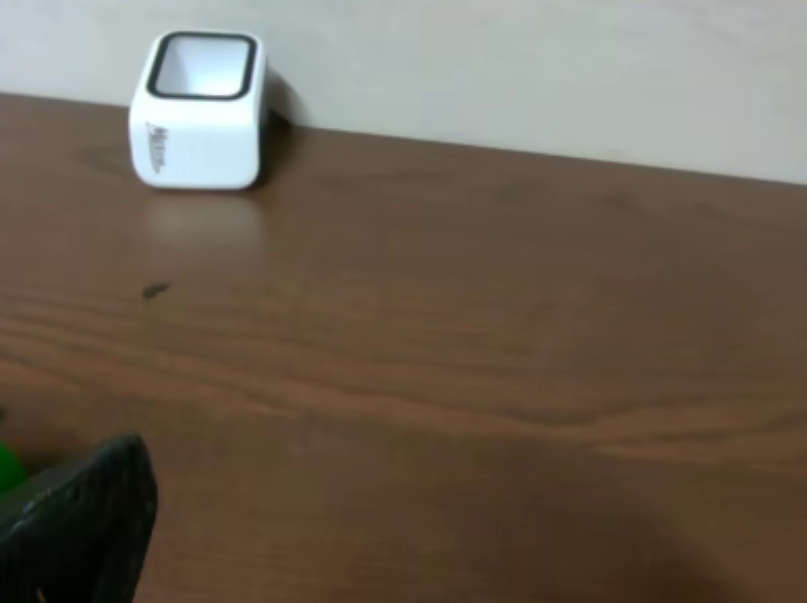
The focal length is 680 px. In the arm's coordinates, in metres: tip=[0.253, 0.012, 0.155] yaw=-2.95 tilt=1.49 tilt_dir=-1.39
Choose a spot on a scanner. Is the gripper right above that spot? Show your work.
Scanner: at (200, 110)
Going straight down, the gripper lands: below the image
Offset right in the image ≈ -0.193 m
Offset up in the image ≈ 0.386 m
Image right, in the arm's axes = (cos(yaw), sin(yaw)) = (cos(-2.95), sin(-2.95)) = (-0.982, -0.190)
Image up, in the arm's axes = (-sin(yaw), cos(yaw)) = (0.190, -0.982)
Move = offset right · image right + offset up · image up = -0.193 · (-0.982, -0.190) + 0.386 · (0.190, -0.982) = (0.263, -0.342) m
Target = tip + move = (0.253, 0.012) + (0.263, -0.342) = (0.516, -0.330) m
Length of the move = √(0.263² + (-0.342)²) = 0.431 m
Lined up (within 0.02 m)? 0.431 ≥ 0.02, so no
